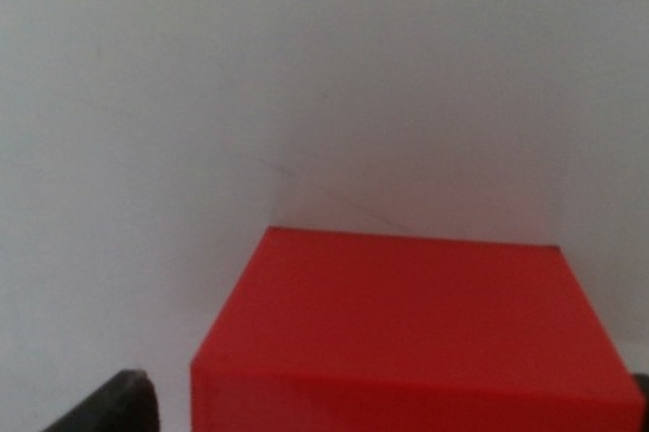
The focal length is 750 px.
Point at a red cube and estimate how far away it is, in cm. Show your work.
Pixel: (412, 379)
Edge pixels: (191, 378), (629, 378)
Apparent span = 629 − 191 = 438 px
Physical span ≈ 5.6 cm
Depth = focal length × physical span ÷ apparent span = 750 × 5.6 ÷ 438 = 9.6 cm
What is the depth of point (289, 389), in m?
0.090
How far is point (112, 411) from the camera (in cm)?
10.1
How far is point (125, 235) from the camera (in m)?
0.138
